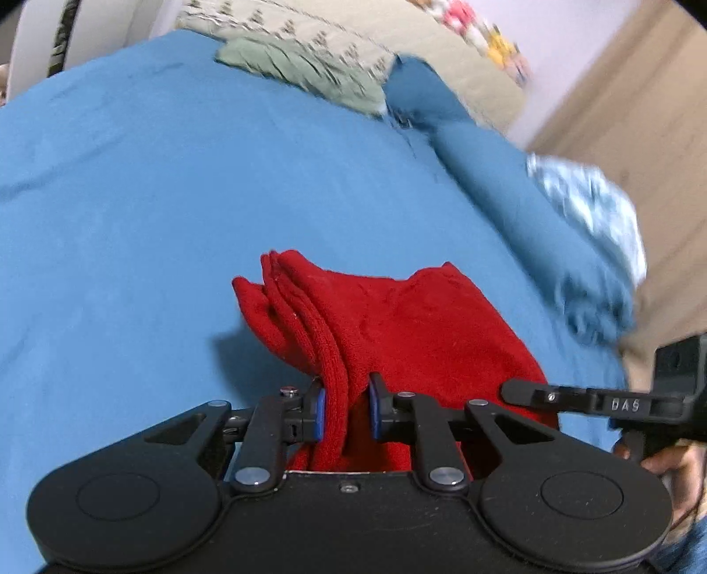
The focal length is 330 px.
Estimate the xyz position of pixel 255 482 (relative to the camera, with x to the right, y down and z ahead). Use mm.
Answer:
(-19, 36, 58)

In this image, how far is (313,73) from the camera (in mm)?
915

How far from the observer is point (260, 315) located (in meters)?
0.168

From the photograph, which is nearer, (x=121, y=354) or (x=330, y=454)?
(x=330, y=454)

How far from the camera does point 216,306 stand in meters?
0.260

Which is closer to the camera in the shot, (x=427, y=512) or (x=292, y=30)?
(x=427, y=512)

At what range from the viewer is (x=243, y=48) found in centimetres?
79.6

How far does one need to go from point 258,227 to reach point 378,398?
29.1 centimetres

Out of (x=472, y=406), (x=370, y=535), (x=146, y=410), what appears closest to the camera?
(x=370, y=535)

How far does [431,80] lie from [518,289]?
45.66 inches

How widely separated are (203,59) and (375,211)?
0.781 m

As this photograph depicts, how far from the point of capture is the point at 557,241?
2.204 feet

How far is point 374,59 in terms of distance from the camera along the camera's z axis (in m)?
1.186

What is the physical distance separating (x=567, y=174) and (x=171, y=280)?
1044 mm

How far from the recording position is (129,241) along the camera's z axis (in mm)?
248

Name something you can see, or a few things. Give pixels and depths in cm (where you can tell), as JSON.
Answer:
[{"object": "red cloth", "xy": [398, 322]}, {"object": "green garment", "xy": [301, 66], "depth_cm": 89.0}, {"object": "blue blanket", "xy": [177, 199], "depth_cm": 31.4}]

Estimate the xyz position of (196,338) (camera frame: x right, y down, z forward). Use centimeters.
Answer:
(-11.7, 2.4, 23.2)

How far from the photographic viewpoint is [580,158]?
3.438ft
